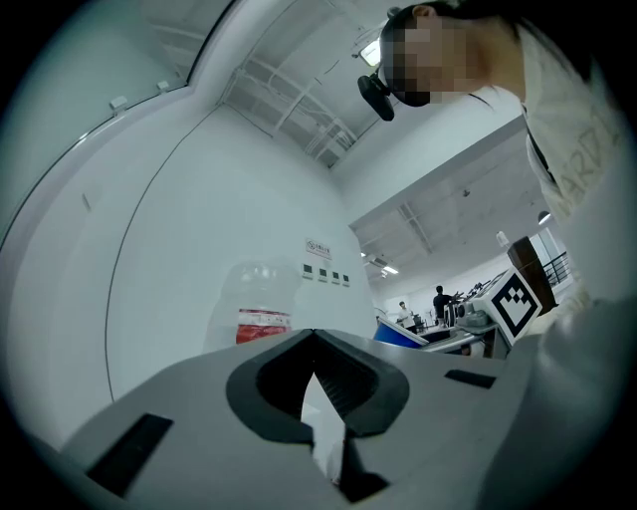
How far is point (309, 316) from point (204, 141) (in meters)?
1.433

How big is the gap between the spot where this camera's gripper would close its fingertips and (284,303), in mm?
430

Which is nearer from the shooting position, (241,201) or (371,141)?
(241,201)

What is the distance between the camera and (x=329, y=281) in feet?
3.774

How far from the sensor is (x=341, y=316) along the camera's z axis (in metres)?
1.060

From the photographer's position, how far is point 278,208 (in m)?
1.083

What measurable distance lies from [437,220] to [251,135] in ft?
16.043

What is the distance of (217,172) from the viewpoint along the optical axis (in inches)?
31.41

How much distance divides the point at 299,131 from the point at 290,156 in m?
0.722

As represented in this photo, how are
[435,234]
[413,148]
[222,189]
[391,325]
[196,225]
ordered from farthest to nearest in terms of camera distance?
[435,234] → [413,148] → [222,189] → [196,225] → [391,325]

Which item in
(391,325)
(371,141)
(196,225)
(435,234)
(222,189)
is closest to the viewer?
(391,325)

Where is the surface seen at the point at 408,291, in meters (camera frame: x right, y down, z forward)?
(3.450, 1.428, 5.111)

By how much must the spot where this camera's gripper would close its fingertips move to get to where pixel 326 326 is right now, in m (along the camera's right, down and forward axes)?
(0.051, 0.415, 0.802)

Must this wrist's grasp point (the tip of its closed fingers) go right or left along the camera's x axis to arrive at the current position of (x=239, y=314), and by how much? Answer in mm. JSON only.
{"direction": "left", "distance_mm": 246}

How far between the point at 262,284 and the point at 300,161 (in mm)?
1865

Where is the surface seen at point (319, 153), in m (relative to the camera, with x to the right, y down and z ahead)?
(0.035, -1.620, 2.163)

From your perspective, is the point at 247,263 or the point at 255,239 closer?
the point at 247,263

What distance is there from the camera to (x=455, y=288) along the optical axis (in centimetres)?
405.4

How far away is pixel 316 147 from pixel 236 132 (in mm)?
1359

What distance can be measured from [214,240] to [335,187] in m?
2.065

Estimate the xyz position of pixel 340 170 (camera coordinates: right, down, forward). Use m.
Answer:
(0.390, -1.406, 2.330)

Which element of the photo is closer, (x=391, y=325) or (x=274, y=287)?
(x=391, y=325)

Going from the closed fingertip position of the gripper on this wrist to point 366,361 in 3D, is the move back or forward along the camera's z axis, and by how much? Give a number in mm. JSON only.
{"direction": "back", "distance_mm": 54}

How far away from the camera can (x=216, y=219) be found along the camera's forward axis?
27.13 inches

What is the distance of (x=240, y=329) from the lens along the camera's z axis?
382 mm

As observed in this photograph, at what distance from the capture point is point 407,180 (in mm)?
1329

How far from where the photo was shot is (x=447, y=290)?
4.255 meters
